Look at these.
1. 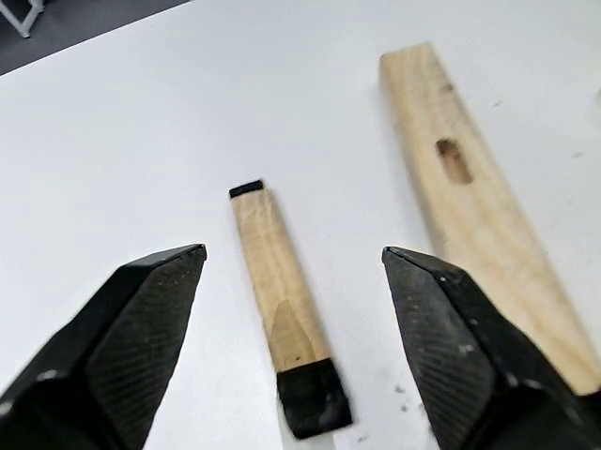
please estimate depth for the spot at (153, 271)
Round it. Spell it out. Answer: Seven centimetres
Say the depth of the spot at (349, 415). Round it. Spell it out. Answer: Twelve centimetres
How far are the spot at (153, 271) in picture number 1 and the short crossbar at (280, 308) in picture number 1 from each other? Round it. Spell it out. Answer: Nine centimetres
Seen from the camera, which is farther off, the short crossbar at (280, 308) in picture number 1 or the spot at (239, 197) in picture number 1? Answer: The spot at (239, 197) in picture number 1
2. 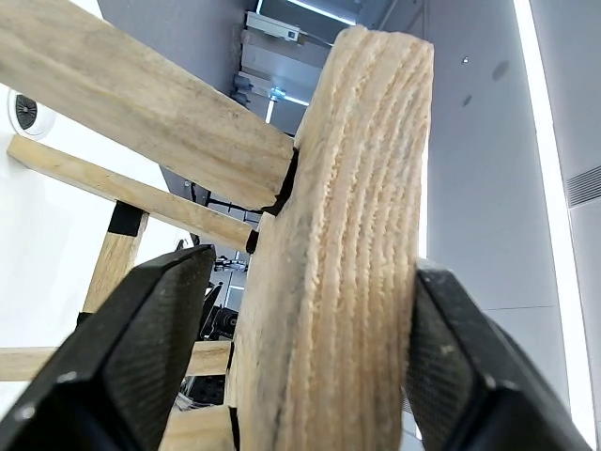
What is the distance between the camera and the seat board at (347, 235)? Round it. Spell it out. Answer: Seven centimetres
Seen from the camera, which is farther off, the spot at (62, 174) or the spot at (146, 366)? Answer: The spot at (62, 174)
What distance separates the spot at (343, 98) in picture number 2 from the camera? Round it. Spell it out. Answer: Seven centimetres
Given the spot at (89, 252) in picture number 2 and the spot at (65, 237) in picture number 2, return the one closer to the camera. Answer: The spot at (65, 237) in picture number 2
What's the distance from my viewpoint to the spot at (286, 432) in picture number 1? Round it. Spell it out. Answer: Thirteen centimetres
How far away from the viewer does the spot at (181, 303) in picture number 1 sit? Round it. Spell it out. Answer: Eight centimetres
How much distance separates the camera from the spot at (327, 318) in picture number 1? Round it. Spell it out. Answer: Fifteen centimetres
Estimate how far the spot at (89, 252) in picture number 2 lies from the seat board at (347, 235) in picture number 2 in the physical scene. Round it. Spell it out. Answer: Forty-four centimetres
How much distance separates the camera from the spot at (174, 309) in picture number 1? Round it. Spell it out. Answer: Eight centimetres
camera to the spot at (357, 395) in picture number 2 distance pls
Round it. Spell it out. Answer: Six centimetres
